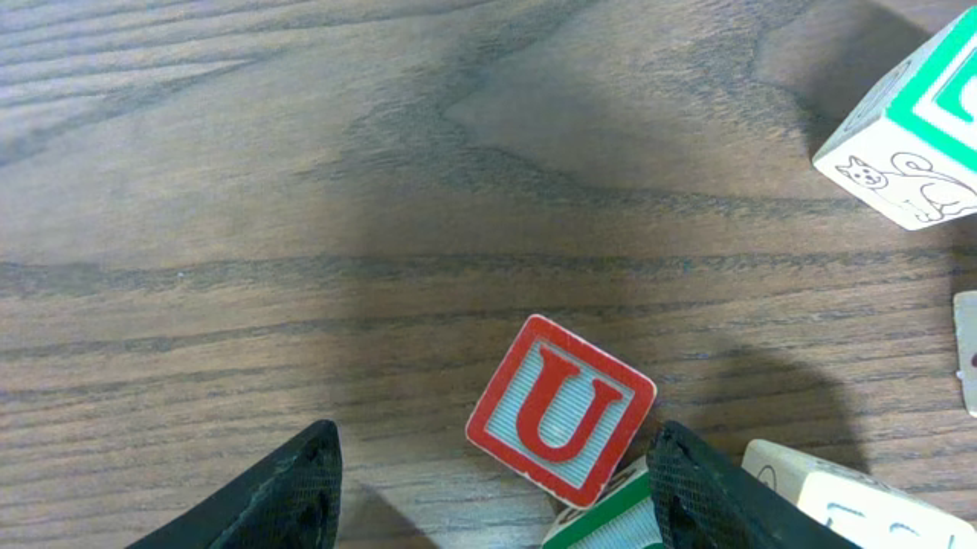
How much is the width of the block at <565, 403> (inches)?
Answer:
1.2 in
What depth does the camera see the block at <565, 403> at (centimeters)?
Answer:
10.1 cm
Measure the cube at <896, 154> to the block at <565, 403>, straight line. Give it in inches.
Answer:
3.5 in
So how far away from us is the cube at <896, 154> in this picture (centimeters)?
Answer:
10.5 cm
